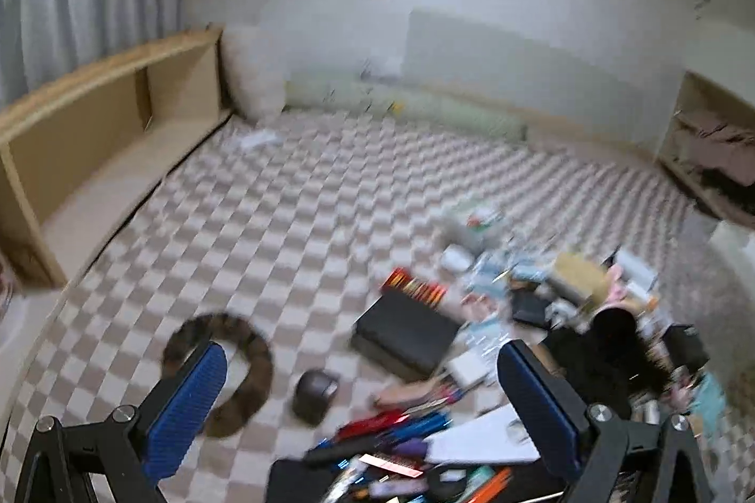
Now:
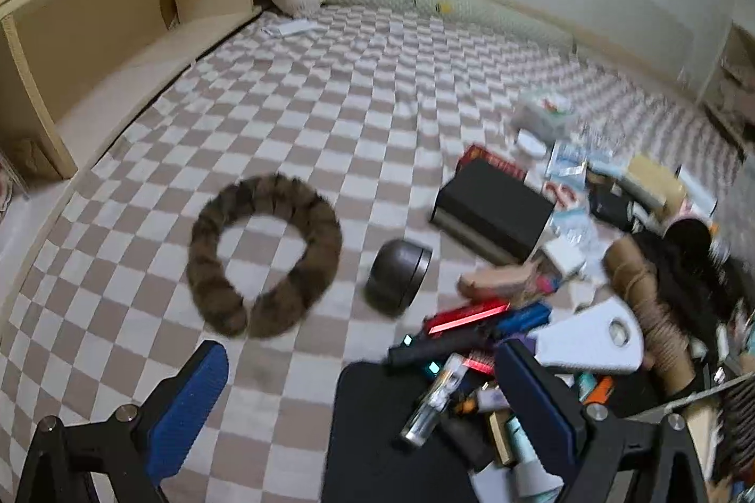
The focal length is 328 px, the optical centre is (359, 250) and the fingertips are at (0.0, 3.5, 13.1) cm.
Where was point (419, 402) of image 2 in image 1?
[327, 489]
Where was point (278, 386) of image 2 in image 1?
[226, 472]
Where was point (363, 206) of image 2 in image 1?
[296, 334]
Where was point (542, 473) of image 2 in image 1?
out of view
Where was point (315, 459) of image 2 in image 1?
out of view
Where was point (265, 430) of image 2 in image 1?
[218, 501]
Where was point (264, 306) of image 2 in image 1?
[215, 417]
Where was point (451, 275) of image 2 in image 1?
[364, 391]
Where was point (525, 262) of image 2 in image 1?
[429, 378]
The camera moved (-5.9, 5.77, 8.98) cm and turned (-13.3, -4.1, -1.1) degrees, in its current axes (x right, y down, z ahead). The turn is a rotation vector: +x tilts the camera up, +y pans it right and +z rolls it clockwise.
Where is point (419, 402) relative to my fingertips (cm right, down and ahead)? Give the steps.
In image 1: (327, 489)
Lens distortion: too large to triangulate
Depth ≈ 22.0 cm
Right of the camera ≈ 4.4 cm
Down from the camera ≈ 11.2 cm
Offset = (right, down, depth) - fingertips = (4.4, 11.2, 22.0) - (0.0, 3.5, 13.1) = (4.4, 7.7, 8.9) cm
Between the fingers? no
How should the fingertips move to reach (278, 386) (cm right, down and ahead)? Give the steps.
In image 1: (226, 472)
Lens distortion: too large to triangulate
Depth ≈ 22.4 cm
Right of the camera ≈ -6.0 cm
Down from the camera ≈ 10.1 cm
Offset = (right, down, depth) - fingertips = (-6.0, 10.1, 22.4) - (0.0, 3.5, 13.1) = (-6.0, 6.6, 9.3) cm
Between the fingers? no
